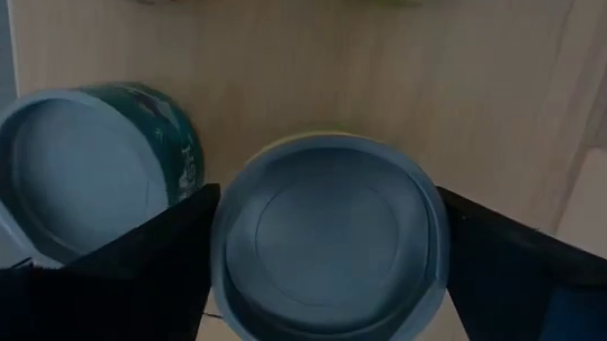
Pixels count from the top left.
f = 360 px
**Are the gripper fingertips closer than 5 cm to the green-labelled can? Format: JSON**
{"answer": false}

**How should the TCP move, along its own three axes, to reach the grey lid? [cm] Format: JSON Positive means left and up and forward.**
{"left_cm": 0.3, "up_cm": -0.4, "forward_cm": -0.9}

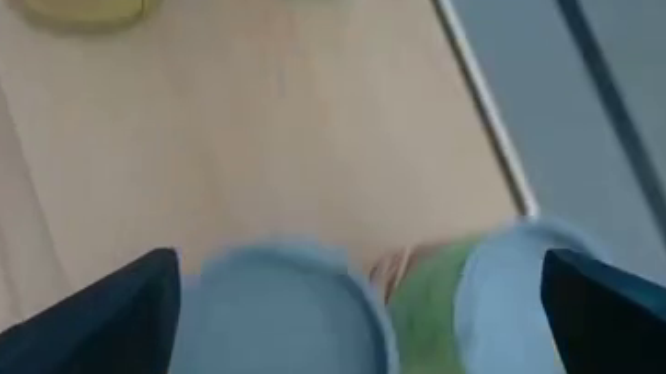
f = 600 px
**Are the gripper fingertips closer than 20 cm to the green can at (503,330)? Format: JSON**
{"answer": true}

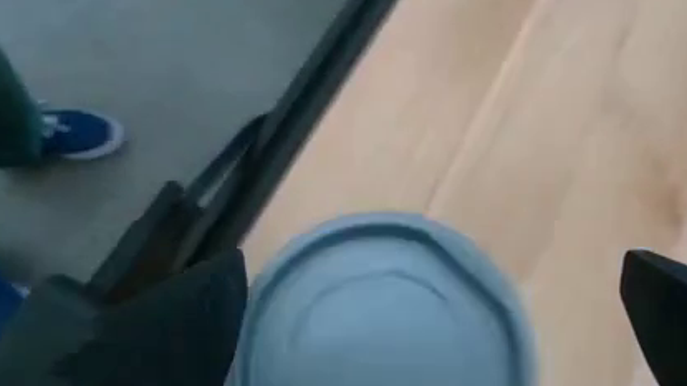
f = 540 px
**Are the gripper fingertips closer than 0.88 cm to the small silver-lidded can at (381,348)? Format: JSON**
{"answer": false}

